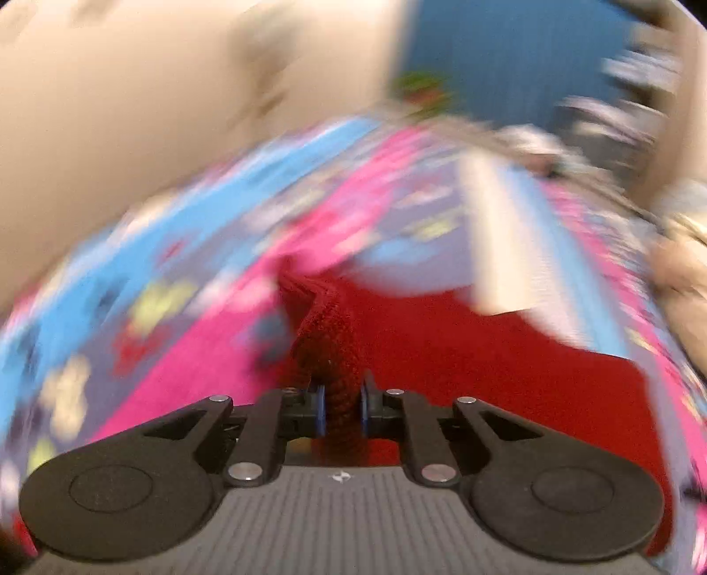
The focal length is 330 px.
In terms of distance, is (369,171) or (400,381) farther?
(369,171)

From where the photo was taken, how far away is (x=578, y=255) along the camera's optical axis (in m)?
0.693

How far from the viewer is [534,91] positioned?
1.798 meters

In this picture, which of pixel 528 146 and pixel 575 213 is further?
pixel 528 146

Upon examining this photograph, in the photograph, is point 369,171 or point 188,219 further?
point 369,171

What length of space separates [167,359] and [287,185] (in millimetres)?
480

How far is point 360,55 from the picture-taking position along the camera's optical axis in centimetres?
156.9

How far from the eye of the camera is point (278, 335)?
0.342 meters

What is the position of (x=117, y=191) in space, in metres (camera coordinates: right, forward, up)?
(-0.998, 1.153, 0.463)

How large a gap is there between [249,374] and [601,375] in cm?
44.2

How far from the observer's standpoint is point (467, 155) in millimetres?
1237

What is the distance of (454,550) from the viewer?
0.039 m

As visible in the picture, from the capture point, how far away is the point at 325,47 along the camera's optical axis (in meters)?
1.560

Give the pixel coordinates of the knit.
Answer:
(332, 354)

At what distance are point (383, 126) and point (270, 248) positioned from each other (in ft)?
3.955

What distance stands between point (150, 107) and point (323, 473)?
164.9cm

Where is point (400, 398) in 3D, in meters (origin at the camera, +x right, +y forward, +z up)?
(0.018, 0.103, -0.033)

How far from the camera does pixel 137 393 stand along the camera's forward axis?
9.85 inches
